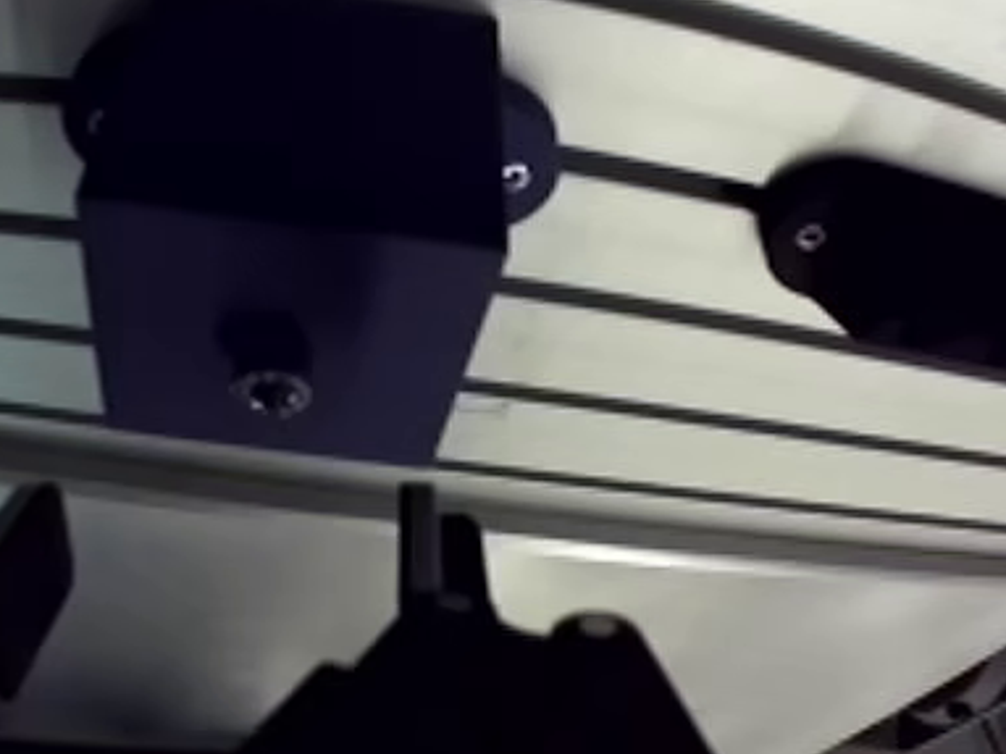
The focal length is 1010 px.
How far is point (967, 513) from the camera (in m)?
0.382
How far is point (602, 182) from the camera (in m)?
0.247
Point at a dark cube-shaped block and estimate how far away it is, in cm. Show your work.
Position in the image: (284, 106)
Edge pixels: (81, 194), (506, 244)
Size in pixels = √((506 − 81)² + (244 − 194)²) = 428 px
True size ≈ 7.3 cm
Distance = focal length × true size / size in pixels = 1010 × 7.3 / 428 = 17.2 cm
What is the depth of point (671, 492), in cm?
37.8
